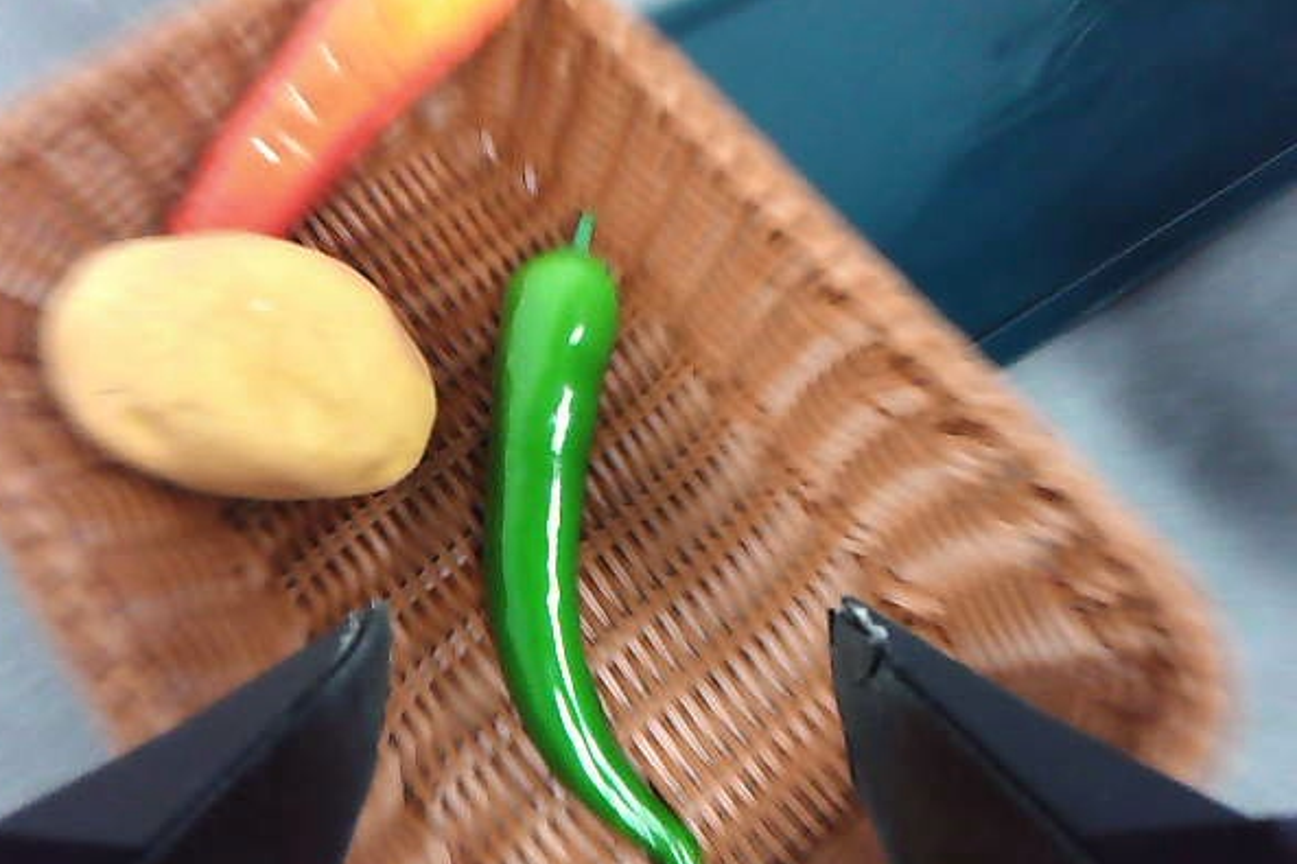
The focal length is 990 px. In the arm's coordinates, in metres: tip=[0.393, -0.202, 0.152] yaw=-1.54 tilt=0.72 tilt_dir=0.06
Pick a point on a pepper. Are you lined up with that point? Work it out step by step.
Pepper: pixel (561, 302)
Where the gripper would land, going straight down: (625, 718)
Offset right in the image ≈ -0.016 m
Offset up in the image ≈ 0.100 m
Image right, in the arm's axes = (cos(yaw), sin(yaw)) = (cos(-1.54), sin(-1.54)) = (0.031, -1.000)
Image up, in the arm's axes = (-sin(yaw), cos(yaw)) = (1.000, 0.031)
Move = offset right × image right + offset up × image up = -0.016 × (0.031, -1.000) + 0.100 × (1.000, 0.031) = (0.100, 0.019) m
Target = tip + move = (0.393, -0.202) + (0.100, 0.019) = (0.493, -0.183) m
Distance to move = √(0.100² + 0.019²) = 0.102 m
Lined up (within 0.02 m)? 0.102 ≥ 0.02, so no
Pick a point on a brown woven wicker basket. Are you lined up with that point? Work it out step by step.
Brown woven wicker basket: pixel (808, 445)
Where the gripper would land, going straight down: (625, 718)
Offset right in the image ≈ 0.049 m
Offset up in the image ≈ 0.070 m
Image right, in the arm's axes = (cos(yaw), sin(yaw)) = (cos(-1.54), sin(-1.54)) = (0.031, -1.000)
Image up, in the arm's axes = (-sin(yaw), cos(yaw)) = (1.000, 0.031)
Move = offset right × image right + offset up × image up = 0.049 × (0.031, -1.000) + 0.070 × (1.000, 0.031) = (0.072, -0.047) m
Target = tip + move = (0.393, -0.202) + (0.072, -0.047) = (0.465, -0.249) m
Distance to move = √(0.072² + (-0.047)²) = 0.086 m
Lined up (within 0.02 m)? 0.086 ≥ 0.02, so no
